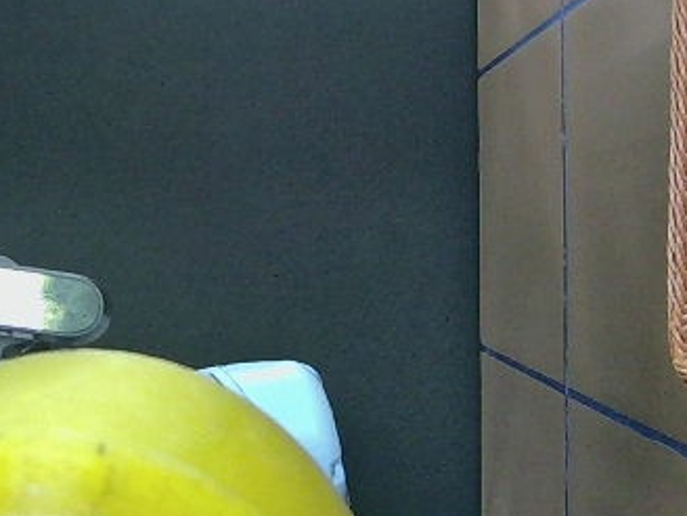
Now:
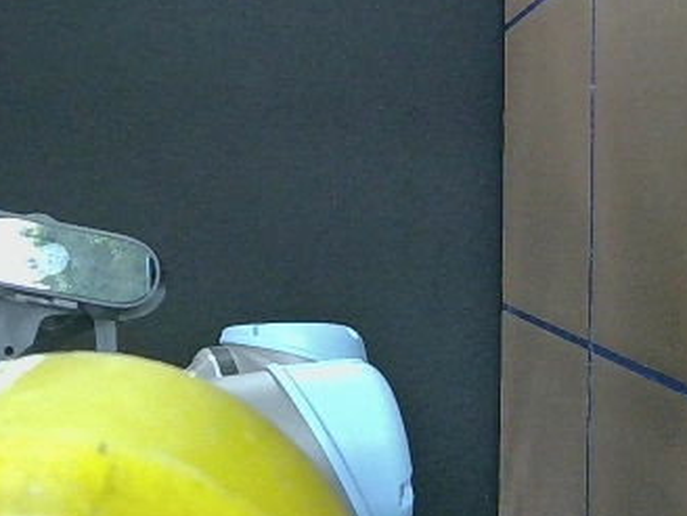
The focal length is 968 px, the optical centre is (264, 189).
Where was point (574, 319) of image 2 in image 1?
[551, 364]
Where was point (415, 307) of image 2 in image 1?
[395, 349]
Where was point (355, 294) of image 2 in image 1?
[335, 335]
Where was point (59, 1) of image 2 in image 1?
[41, 51]
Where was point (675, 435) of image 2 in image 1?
[649, 481]
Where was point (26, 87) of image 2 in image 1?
[8, 136]
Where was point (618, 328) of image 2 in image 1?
[593, 374]
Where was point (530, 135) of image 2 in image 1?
[505, 180]
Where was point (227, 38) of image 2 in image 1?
[206, 87]
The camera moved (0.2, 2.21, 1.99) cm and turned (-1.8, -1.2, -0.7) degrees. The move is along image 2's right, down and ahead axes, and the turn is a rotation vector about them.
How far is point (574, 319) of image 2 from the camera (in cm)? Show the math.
Match in image 1: (551, 364)
Lens distortion: small
With the camera's turn undone = (551, 364) rotated by (1.8, 1.2, 0.7) degrees = (570, 337)
Disparity in y = 337 − 319 = 18 px
Pixels from centre = 337 − 189 = 148 px
Depth = (focal length × move down − pixels from centre × move ahead) / disparity = (968 × 2.21 − 148 × 1.99) / 18 = (2139.28 − 294.52) / 18 = 1844.76 / 18 = 102.5 cm
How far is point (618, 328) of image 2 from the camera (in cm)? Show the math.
Match in image 1: (593, 374)
Lens distortion: small
With the camera's turn undone = (593, 374) rotated by (1.8, 1.2, 0.7) degrees = (612, 348)
Disparity in y = 348 − 328 = 20 px
Pixels from centre = 348 − 189 = 159 px
Depth = (focal length × move down − pixels from centre × move ahead) / disparity = (968 × 2.21 − 159 × 1.99) / 20 = (2139.28 − 316.41) / 20 = 1822.87 / 20 = 91.1 cm
